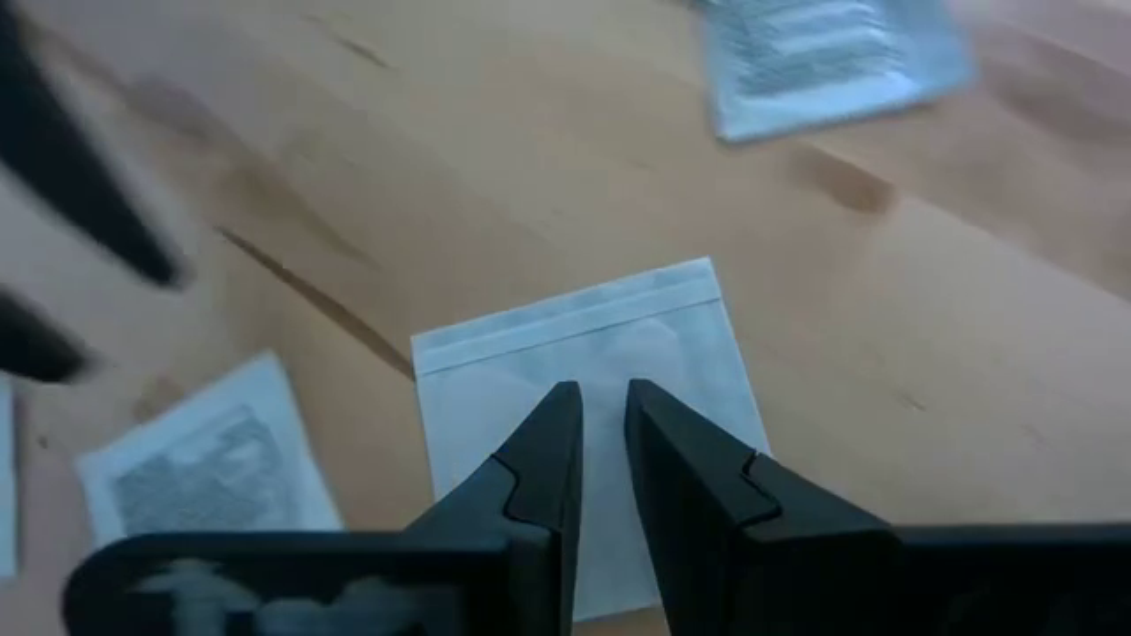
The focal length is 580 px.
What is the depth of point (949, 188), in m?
0.100
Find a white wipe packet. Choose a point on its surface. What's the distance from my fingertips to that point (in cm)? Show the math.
Where the fingertips would meet: at (618, 415), depth ~ 10.9 cm
White wipe packet: at (819, 62), depth ~ 10.8 cm
Forward = object depth - fingertip depth = 10.8 - 10.9 = -0.1 cm
Right of the fingertips ~ 3.8 cm
Down from the fingertips ~ -6.6 cm
Distance = sqrt(forward**2 + right**2 + down**2) = sqrt((-0.1)**2 + 3.8**2 + (-6.6)**2) = 7.6 cm
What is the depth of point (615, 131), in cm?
11.2
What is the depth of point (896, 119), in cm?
10.4
